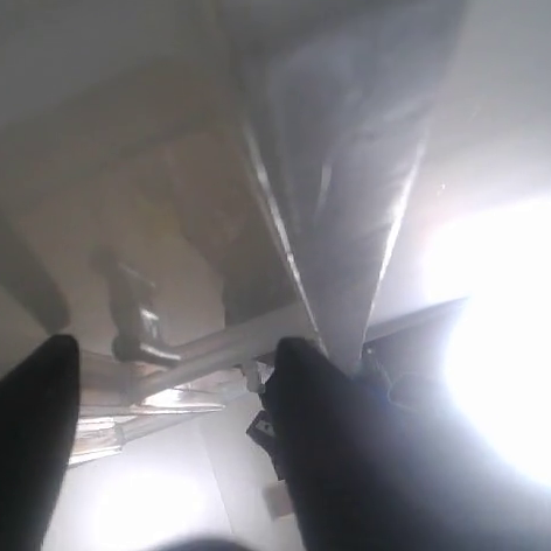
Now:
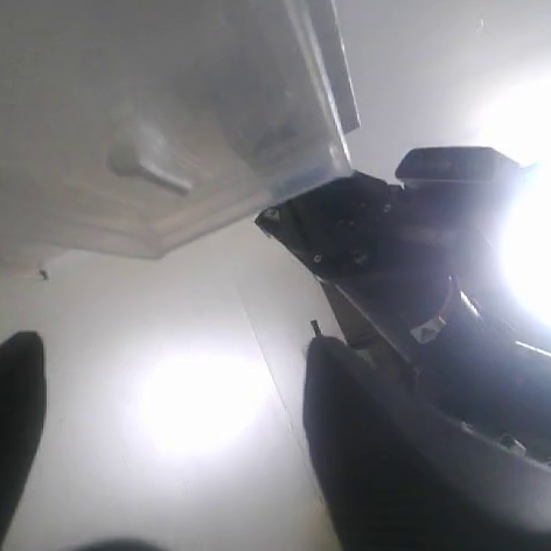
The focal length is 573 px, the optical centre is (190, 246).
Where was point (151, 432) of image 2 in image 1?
out of view
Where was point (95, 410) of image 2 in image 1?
out of view
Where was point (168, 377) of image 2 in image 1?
out of view
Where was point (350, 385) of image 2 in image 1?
on the gripper
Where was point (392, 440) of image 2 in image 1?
on the gripper
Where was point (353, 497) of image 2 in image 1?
on the gripper
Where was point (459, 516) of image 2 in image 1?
on the gripper
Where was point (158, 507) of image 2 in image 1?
out of view
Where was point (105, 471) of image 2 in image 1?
out of view
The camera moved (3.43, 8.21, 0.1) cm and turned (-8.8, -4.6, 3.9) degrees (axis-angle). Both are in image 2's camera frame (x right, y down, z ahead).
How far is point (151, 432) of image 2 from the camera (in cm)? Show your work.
In image 1: out of view, so can't triangulate
Depth by eye ≈ 45.6 cm
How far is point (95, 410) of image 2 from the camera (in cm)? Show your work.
In image 1: out of view, so can't triangulate
Depth by eye ≈ 39.9 cm
